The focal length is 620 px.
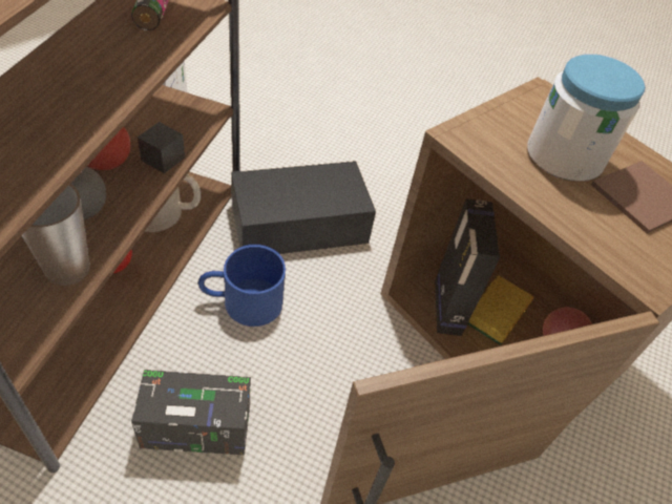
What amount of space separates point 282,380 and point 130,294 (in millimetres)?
256

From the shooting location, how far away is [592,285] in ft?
2.929

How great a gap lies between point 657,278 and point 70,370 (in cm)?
69.7

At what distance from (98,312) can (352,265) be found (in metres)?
0.382

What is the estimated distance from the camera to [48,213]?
67.5cm

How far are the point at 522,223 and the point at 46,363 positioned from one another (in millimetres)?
699

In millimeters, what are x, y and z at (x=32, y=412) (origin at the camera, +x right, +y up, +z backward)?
(-376, -198, -766)

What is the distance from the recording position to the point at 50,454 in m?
0.701

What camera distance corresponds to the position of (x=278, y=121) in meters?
1.195

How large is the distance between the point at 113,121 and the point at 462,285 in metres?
0.464

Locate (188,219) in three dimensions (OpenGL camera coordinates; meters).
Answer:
(-0.237, 0.051, -0.998)

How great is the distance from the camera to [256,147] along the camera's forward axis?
3.738 ft

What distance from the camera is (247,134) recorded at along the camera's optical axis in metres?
1.159

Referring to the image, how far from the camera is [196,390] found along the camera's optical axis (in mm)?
736

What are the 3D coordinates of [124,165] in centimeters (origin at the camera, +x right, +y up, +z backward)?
(-28.2, 11.6, -82.8)

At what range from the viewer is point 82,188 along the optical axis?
28.11 inches

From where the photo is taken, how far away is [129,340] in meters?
0.845

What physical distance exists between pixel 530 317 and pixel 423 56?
0.712 meters
